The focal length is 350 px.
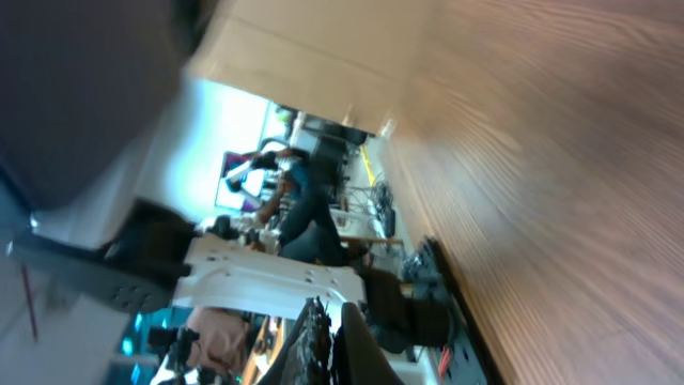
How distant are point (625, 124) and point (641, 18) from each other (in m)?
0.106

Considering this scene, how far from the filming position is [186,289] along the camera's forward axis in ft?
1.056

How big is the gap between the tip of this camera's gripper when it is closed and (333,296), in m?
0.295

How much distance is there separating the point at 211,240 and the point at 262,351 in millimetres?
1633

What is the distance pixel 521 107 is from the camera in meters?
0.461

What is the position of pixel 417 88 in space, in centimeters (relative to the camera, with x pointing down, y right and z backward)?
(-23.5, 18.0, -79.2)

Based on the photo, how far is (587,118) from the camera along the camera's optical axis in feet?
1.187

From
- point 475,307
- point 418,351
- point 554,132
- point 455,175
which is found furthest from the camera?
point 455,175

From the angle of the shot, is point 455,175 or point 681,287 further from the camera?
point 455,175

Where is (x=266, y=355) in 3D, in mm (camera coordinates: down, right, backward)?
(802, -352, -1682)

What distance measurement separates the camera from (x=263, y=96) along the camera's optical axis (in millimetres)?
811

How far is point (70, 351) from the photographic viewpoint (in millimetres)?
3619

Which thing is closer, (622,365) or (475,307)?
(622,365)

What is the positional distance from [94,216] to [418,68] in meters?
0.728

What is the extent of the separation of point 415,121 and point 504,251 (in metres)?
0.409

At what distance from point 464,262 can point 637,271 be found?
22.6cm

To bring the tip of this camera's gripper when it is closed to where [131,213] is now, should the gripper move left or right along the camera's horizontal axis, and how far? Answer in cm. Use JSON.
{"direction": "left", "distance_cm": 19.5}

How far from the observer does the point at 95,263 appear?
286mm

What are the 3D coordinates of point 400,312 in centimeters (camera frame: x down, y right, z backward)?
(14.1, 7.1, -40.1)

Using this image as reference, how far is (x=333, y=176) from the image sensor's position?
351.4 cm

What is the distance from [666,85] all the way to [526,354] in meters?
0.287

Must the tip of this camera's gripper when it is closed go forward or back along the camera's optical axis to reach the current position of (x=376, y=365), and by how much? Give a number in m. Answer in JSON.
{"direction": "back", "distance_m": 0.034}

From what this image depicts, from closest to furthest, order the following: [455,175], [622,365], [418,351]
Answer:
[622,365] → [418,351] → [455,175]

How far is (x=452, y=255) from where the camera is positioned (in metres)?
0.528

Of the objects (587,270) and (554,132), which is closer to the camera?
(587,270)

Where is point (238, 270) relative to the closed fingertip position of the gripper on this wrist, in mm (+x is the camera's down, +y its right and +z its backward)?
(45, -100, -254)

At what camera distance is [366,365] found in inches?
2.40
